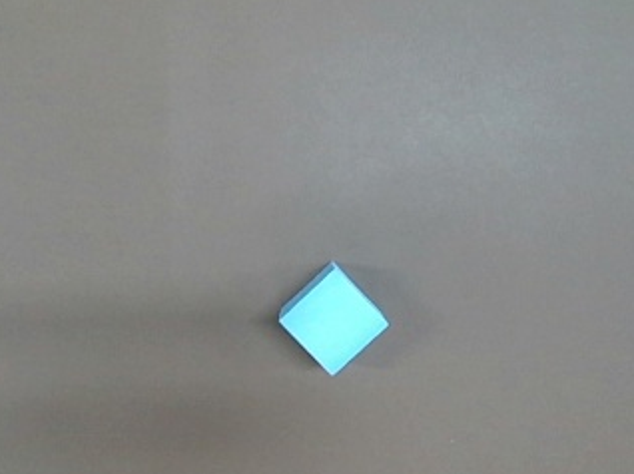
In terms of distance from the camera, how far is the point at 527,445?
653 mm

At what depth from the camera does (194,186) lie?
2.094ft

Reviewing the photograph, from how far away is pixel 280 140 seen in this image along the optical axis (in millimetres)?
636

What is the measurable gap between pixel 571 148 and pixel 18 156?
45.3 cm

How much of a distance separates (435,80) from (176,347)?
307 mm

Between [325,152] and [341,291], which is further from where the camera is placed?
[325,152]

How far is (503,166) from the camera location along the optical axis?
25.06 inches

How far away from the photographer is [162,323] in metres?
0.647

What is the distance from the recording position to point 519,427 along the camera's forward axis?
65.2cm

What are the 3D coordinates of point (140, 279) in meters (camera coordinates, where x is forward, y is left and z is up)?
(0.644, 0.148, -0.036)

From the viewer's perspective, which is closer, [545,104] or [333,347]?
[333,347]

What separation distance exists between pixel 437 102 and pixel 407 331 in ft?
0.621

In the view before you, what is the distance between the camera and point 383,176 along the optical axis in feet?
2.091

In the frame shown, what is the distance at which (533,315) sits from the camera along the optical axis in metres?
0.645

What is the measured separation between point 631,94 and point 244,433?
423 millimetres

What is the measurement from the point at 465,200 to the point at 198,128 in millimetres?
226

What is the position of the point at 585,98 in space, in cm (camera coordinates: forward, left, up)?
(63.2, -21.5, 11.1)

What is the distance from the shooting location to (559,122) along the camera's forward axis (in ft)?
2.079

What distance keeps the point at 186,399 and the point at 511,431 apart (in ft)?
0.913

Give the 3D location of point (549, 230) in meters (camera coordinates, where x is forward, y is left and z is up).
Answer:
(0.640, -0.190, 0.005)
